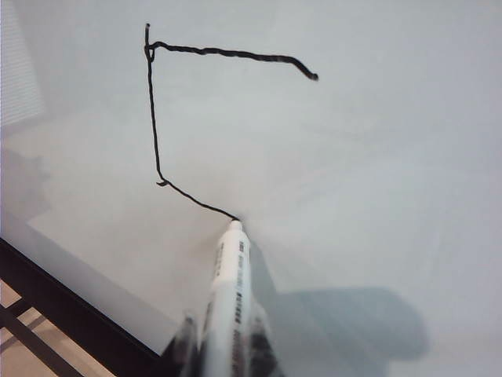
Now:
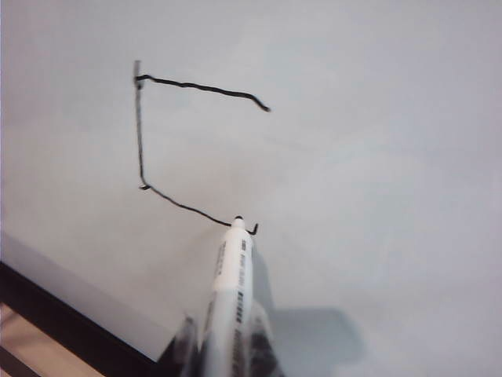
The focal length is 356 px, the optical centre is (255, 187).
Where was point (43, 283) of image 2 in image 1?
[68, 282]
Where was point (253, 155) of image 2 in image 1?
[289, 142]
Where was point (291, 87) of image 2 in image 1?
[341, 46]
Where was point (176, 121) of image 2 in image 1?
[193, 103]
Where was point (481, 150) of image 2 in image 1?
out of view
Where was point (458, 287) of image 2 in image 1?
out of view
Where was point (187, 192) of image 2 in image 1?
[210, 188]
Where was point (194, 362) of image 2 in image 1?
on the gripper
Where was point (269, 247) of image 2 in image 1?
[310, 255]
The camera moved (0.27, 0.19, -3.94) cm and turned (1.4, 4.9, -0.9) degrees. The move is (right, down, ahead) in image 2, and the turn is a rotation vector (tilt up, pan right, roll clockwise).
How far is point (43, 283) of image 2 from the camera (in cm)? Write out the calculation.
In image 1: (68, 282)
Lens distortion: small
Corrected for the turn = (68, 282) rotated by (-1.4, -4.9, 0.9) degrees = (24, 293)
Disparity in x = 24 - 43 = -19 px
Pixels from centre = 24 - 255 = -231 px
Depth = (focal length * move right - pixels from centre * move ahead) / disparity = (356 * 0.27 - (-231) * (-3.94)) / (-19) = (96.12 - 910.14) / (-19) = -814.02 / (-19) = 42.8 cm
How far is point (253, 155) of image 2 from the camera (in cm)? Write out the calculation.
In image 1: (289, 142)
Lens distortion: small
Corrected for the turn = (289, 142) rotated by (-1.4, -4.9, 0.9) degrees = (259, 151)
Disparity in x = 259 - 253 = 6 px, too small to triangulate
Estimated depth: about 18.6 cm
